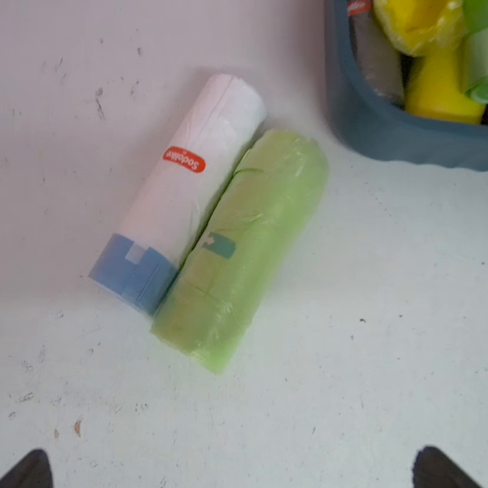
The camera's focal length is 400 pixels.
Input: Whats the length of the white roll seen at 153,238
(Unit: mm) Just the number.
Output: 144
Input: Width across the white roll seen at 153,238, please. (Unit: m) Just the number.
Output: 0.041
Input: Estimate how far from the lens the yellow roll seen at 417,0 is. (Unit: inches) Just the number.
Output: 9.4
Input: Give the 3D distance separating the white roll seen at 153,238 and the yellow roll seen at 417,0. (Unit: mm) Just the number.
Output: 206
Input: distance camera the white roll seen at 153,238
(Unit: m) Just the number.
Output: 0.218
